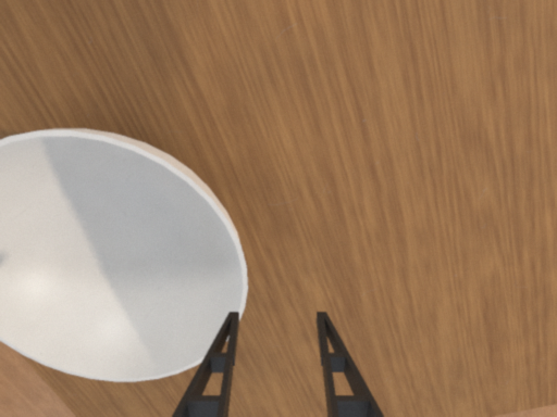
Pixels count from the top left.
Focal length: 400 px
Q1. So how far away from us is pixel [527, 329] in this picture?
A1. 0.363 m

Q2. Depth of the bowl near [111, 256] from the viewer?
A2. 0.326 m

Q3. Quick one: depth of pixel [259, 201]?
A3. 0.306 m

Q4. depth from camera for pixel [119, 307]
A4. 0.328 m

